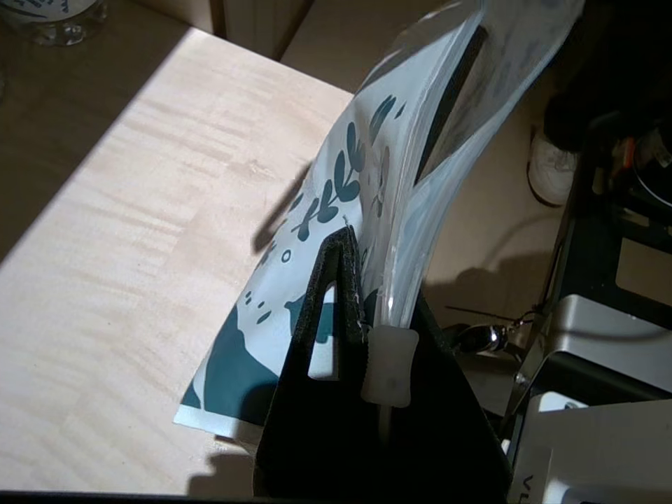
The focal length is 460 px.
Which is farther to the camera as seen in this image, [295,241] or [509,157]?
[509,157]

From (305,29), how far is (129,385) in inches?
52.34

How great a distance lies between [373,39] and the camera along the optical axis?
1369 millimetres

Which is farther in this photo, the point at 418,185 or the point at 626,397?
the point at 626,397

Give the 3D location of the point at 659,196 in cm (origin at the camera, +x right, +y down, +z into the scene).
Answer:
(28.8, -4.9, 41.4)

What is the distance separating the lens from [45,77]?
29.0 cm

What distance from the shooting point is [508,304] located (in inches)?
44.84

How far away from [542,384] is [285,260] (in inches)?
12.11

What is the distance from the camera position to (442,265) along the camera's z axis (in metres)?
1.146

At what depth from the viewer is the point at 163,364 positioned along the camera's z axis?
0.760ft

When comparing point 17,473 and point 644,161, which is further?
point 644,161

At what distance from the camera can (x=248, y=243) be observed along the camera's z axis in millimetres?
265

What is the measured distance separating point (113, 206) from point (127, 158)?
0.110 ft

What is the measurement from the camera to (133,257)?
0.252m

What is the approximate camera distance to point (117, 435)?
0.708 feet

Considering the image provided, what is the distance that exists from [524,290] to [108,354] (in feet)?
3.610

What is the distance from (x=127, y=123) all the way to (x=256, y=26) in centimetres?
86.1

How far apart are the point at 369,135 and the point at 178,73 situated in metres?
0.230

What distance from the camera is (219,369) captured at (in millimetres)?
135

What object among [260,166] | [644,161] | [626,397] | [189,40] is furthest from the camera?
[644,161]

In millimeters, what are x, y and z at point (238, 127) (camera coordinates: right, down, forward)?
(-63, -81, 295)

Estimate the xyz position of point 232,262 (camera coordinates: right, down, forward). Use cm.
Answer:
(-5.9, 0.6, 25.9)

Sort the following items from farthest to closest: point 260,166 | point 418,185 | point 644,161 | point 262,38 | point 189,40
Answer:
1. point 262,38
2. point 644,161
3. point 189,40
4. point 260,166
5. point 418,185
